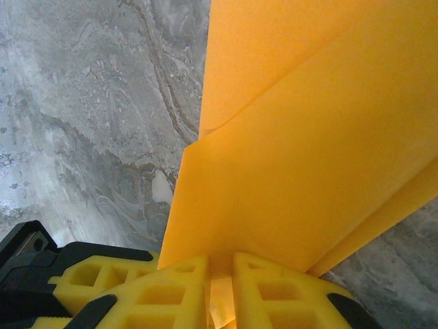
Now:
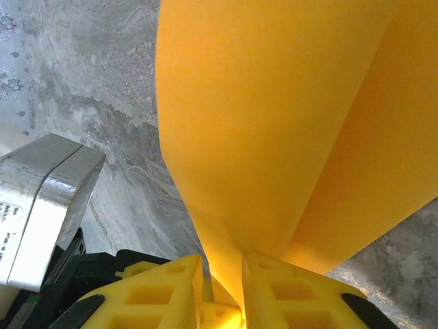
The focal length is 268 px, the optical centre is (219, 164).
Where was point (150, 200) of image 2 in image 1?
[120, 234]
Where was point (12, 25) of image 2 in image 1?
out of view
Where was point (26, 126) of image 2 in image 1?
[10, 142]
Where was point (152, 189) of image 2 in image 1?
[121, 223]
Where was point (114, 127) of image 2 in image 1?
[81, 152]
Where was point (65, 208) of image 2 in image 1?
moved
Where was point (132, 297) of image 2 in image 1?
on the gripper
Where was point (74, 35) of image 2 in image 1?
[36, 51]
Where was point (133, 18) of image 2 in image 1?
[84, 33]
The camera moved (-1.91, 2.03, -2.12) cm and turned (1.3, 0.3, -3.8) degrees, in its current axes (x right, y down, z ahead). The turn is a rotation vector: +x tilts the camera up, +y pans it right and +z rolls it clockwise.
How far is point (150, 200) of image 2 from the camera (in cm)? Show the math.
Match in image 1: (120, 234)
Lens distortion: small
Corrected for the turn = (120, 234) rotated by (-1.3, -0.3, 3.8) degrees = (113, 234)
Parallax in x = 113 - 150 = -37 px
Pixels from centre = 113 - 219 = -106 px
Depth = (focal length · move right - pixels from centre · move ahead) / parallax = (268 · (-1.91) - (-106) · (-2.12)) / (-37) = (-511.88 - 224.72) / (-37) = -736.6 / (-37) = 19.9 cm
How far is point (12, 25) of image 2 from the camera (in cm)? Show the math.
Match in image 1: out of view, so can't triangulate
Depth ≈ 51.8 cm
